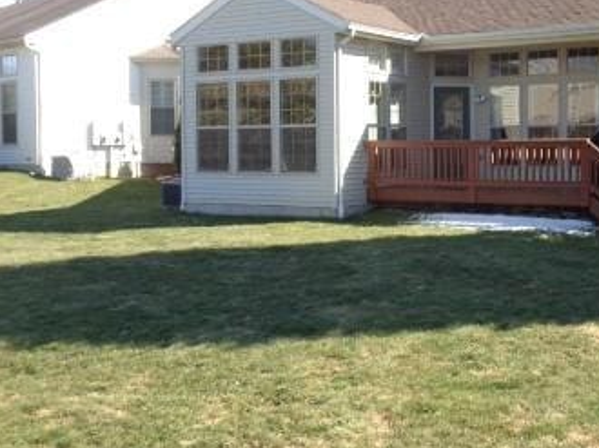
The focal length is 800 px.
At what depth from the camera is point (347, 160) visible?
1281 cm

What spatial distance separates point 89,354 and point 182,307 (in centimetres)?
125

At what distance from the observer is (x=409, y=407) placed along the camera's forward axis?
4428 millimetres

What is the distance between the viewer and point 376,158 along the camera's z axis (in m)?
13.2

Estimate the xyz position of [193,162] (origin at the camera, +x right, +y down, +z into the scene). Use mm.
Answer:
(-1847, -1103, 14301)

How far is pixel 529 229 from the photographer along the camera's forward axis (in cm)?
1071

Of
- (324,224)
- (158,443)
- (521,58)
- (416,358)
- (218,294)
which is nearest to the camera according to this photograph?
(158,443)

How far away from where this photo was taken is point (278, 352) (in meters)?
5.48

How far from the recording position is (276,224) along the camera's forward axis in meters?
12.2

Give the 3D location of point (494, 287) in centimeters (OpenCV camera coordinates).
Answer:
(175, 57, 704)

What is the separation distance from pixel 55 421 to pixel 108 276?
3703mm

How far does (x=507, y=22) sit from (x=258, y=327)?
31.1 ft

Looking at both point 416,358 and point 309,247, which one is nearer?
point 416,358

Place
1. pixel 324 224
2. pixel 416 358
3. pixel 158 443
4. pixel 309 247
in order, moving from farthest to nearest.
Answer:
pixel 324 224 → pixel 309 247 → pixel 416 358 → pixel 158 443

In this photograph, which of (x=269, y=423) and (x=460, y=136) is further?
(x=460, y=136)

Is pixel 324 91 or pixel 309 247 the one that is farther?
pixel 324 91

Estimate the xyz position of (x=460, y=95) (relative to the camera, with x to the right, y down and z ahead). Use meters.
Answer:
(3.06, -2.45, 14.81)

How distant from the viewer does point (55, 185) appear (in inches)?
703

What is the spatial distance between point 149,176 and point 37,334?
14948 mm

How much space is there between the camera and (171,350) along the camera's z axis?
566cm

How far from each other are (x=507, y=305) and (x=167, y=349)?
2689mm

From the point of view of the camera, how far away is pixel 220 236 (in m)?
10.8

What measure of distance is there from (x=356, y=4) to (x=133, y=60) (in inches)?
334
